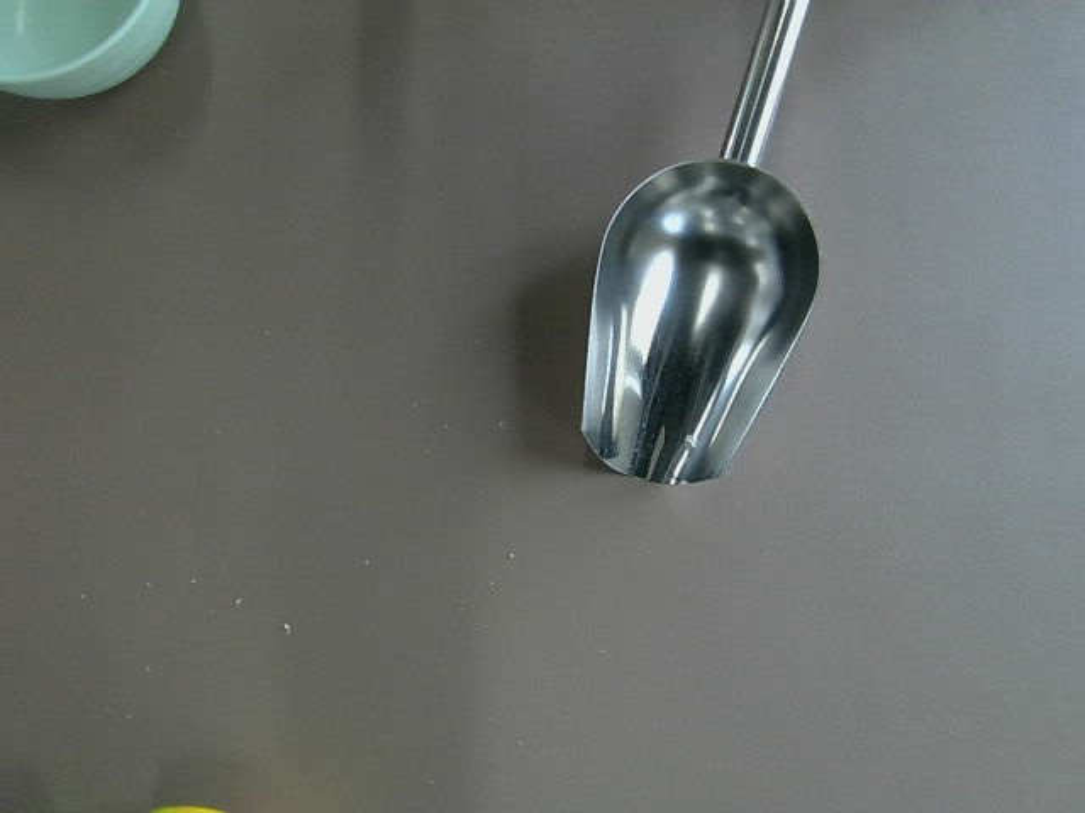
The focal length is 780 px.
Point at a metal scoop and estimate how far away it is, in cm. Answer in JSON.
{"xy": [695, 339], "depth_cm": 36.3}
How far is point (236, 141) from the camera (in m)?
0.401
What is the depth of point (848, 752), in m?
0.363
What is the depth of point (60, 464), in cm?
38.8
